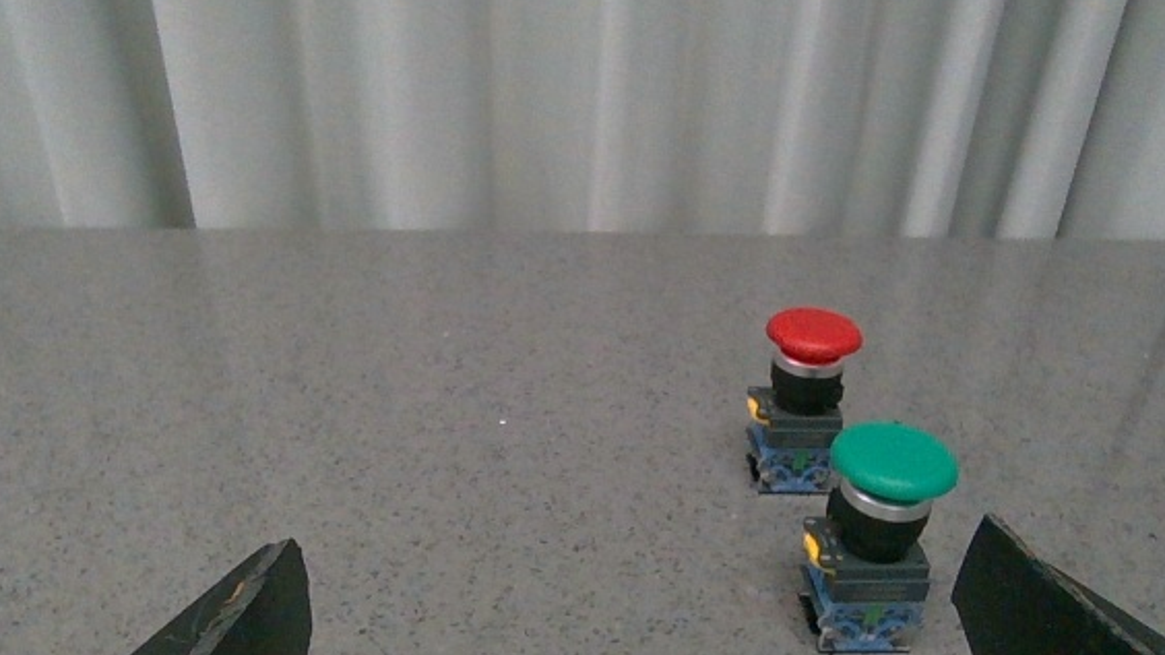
Which one is more in the foreground, the green-capped button seen at (891,461) or the red-capped button seen at (814,337)?
green-capped button
The red-capped button seen at (814,337) — how wide is it in reality? In centimetres, please.
3.7
The green-capped button seen at (891,461) width? In centimetres, please.
3.7
Between the green-capped button seen at (891,461) and the red-capped button seen at (814,337), how far is it? In centimetres, please.
8.7
